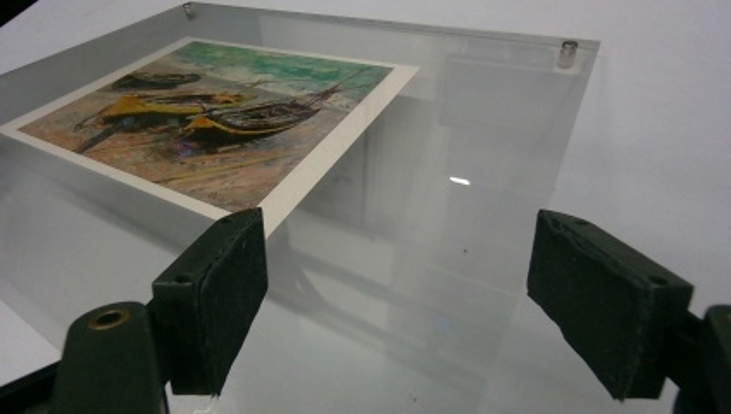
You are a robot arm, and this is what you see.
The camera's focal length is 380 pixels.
the spot at pixel (414,111) camera range: 0.207 meters
lens-to-spot at pixel (649,232) distance: 0.144 meters
lens-to-spot at pixel (369,344) distance: 0.143 meters
closer: the spot at pixel (559,351) or the spot at pixel (714,163): the spot at pixel (559,351)
front-most of the spot at pixel (585,138), the spot at pixel (300,363): the spot at pixel (300,363)
